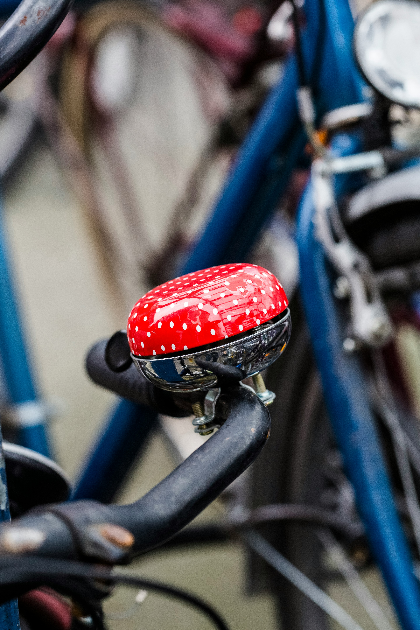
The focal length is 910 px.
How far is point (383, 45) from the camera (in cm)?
64.4
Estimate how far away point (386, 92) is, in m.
0.632
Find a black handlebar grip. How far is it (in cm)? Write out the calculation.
Position in the image: (133, 384)
Endpoints: (86, 358), (189, 414)
Apparent size = √((189 − 86)² + (414 − 358)²) = 117 px
Physical size ≈ 6.4 cm
Distance from the camera = focal length × physical size ÷ apparent size = 910 × 6.4 ÷ 117 = 49.8 cm
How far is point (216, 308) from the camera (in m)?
0.424
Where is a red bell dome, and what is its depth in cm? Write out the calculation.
Position in the image: (204, 309)
Endpoints: (127, 334), (281, 285)
Apparent size = √((281 − 127)² + (334 − 285)²) = 162 px
Physical size ≈ 7.7 cm
Distance from the camera = focal length × physical size ÷ apparent size = 910 × 7.7 ÷ 162 = 43.3 cm
